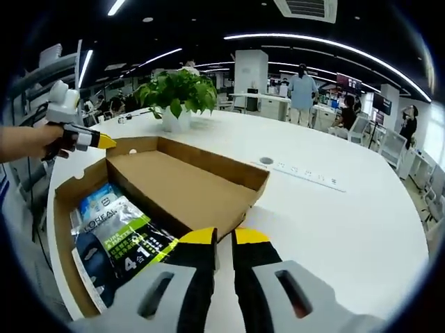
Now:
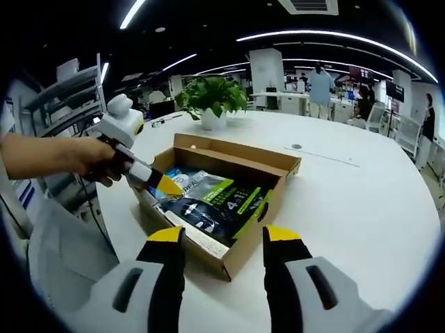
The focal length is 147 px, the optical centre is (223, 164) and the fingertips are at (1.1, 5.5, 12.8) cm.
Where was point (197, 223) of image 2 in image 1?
[92, 276]
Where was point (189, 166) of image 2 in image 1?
[120, 185]
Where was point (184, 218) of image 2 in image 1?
[84, 263]
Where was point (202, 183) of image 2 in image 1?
[114, 216]
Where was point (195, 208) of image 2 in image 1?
[94, 254]
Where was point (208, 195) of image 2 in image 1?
[112, 238]
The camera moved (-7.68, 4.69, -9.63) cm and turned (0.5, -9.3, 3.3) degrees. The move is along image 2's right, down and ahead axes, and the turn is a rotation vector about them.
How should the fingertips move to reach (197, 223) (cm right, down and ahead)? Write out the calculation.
Match in image 1: (92, 276)
Lens distortion: too large to triangulate
Depth by eye: about 18.2 cm
Right of the camera: about -3.4 cm
Down from the camera: about 7.9 cm
From the fingertips = (right, down, depth) - fingertips = (-3.4, 7.9, 18.2) - (1.1, 5.5, 12.8) = (-4.5, 2.4, 5.4) cm
Between the fingers? no
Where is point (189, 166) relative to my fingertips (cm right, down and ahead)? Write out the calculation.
Match in image 1: (120, 185)
Lens distortion: too large to triangulate
Depth by eye: about 35.8 cm
Right of the camera: about -8.4 cm
Down from the camera: about 0.7 cm
From the fingertips = (right, down, depth) - fingertips = (-8.4, 0.7, 35.8) - (1.1, 5.5, 12.8) = (-9.5, -4.8, 23.0) cm
Between the fingers? no
